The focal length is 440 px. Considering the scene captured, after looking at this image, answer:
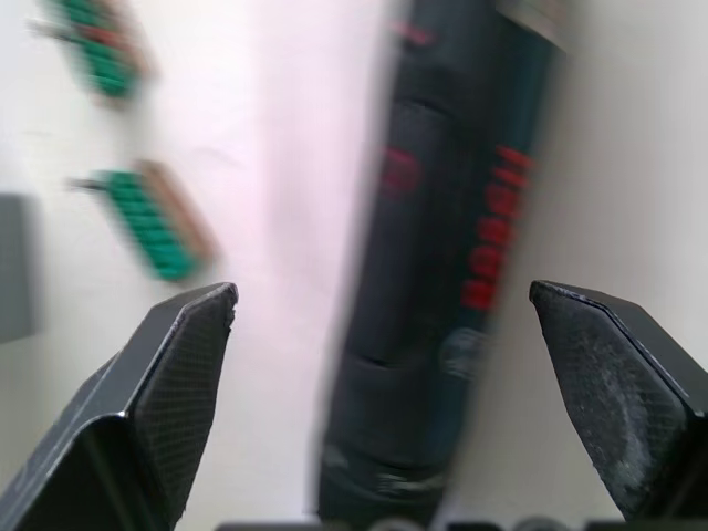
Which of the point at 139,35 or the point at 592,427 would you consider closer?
the point at 592,427

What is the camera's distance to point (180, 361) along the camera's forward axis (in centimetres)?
7.0

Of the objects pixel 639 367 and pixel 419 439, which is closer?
pixel 639 367

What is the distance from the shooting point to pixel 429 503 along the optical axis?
106 mm

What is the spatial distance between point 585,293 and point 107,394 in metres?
0.084

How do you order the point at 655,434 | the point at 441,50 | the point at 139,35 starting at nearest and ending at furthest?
the point at 655,434
the point at 441,50
the point at 139,35

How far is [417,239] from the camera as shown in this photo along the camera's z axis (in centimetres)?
9.6

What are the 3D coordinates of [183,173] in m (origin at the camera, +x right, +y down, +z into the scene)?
(-0.068, -0.036, 0.172)

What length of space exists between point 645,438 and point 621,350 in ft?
0.044

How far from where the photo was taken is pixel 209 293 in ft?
0.296

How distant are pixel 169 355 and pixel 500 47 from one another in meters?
0.088

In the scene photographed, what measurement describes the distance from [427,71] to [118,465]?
3.55 inches

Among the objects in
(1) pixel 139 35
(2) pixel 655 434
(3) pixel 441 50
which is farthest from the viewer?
(1) pixel 139 35

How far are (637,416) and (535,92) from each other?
7.0cm

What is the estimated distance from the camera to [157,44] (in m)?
0.169

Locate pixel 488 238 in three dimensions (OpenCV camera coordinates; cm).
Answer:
(3.1, -0.5, 9.9)

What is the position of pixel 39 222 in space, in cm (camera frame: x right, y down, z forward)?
(-16.3, -2.0, 22.2)

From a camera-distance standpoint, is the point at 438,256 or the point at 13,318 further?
the point at 13,318

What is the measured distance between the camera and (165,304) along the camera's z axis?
81 millimetres

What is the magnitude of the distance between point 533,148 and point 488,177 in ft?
0.051

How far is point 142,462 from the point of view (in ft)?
0.197

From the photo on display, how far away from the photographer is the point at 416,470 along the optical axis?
0.344 feet

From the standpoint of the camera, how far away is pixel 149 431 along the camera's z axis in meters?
0.061
